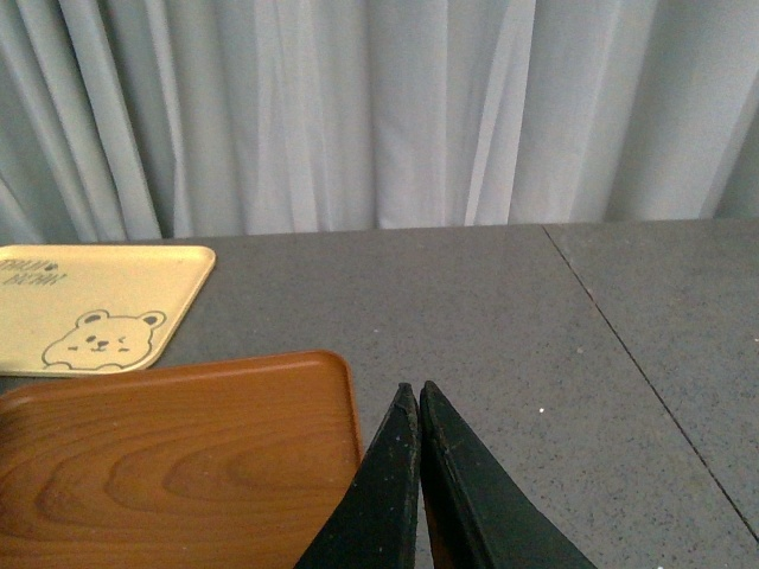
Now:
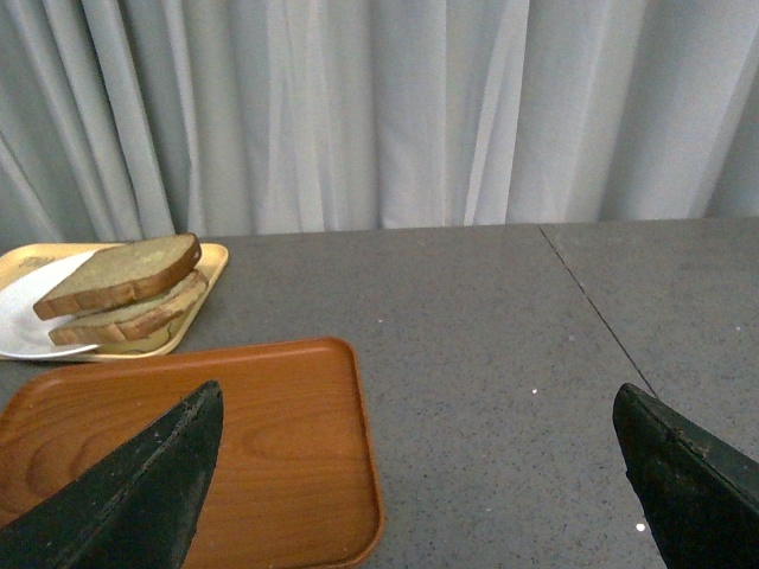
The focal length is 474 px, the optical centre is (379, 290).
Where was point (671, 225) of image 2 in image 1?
[681, 226]
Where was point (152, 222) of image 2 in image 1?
[136, 220]
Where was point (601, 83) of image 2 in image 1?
[611, 76]
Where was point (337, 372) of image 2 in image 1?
[329, 389]
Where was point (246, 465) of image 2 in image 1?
[229, 495]
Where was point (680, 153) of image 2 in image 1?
[692, 150]
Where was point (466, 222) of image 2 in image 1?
[467, 222]
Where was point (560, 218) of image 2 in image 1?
[565, 218]
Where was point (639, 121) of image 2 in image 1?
[650, 116]
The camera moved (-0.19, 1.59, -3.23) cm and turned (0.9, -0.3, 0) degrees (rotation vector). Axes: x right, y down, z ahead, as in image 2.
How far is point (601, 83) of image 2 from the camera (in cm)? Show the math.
Same point in image 1: (611, 76)
Lens distortion: small
Corrected for the turn = (611, 76) rotated by (-0.9, 0.3, 0) degrees = (612, 84)
Parallax in x = 612 - 601 = 11 px
Pixels from centre = 612 - 379 = 233 px
Depth = (focal length × move right - pixels from centre × move ahead) / parallax = (474 × (-0.19) - 233 × (-3.23)) / 11 = (-90.06 - (-752.59)) / 11 = 662.53 / 11 = 60.2 cm
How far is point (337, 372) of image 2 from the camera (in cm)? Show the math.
Same point in image 1: (329, 389)
Lens distortion: small
Corrected for the turn = (329, 389) rotated by (-0.9, 0.3, 0) degrees = (331, 397)
Parallax in y = 397 - 372 = 25 px
Pixels from centre = 397 - 290 = 107 px
Depth = (focal length × move down - pixels from centre × move ahead) / parallax = (474 × 1.59 - 107 × (-3.23)) / 25 = (753.66 - (-345.61)) / 25 = 1099.27 / 25 = 44.0 cm
